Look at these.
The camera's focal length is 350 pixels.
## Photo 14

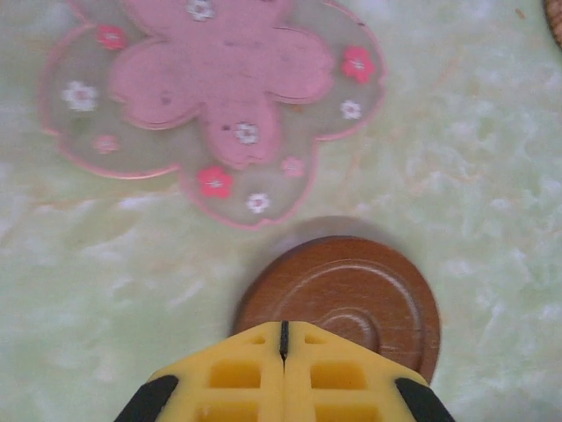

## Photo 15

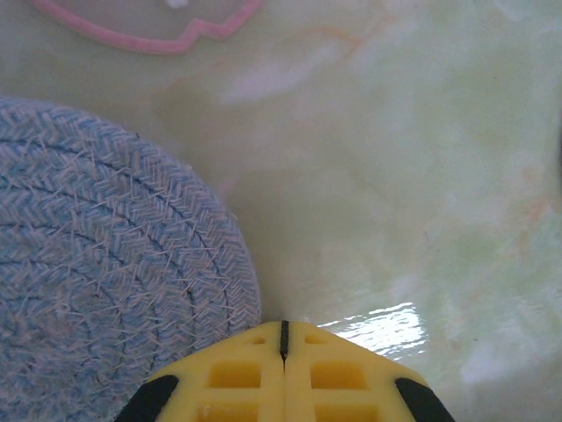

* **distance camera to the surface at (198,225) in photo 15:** 81 millimetres
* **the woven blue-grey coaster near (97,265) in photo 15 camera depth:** 79 millimetres
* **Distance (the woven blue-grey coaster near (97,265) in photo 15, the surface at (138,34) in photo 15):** 51 millimetres
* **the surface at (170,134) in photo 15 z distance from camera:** 76 millimetres
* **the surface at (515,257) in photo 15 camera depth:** 110 millimetres
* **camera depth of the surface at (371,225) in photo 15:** 94 millimetres
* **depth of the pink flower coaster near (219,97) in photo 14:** 154 millimetres
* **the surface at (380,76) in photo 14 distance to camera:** 176 millimetres
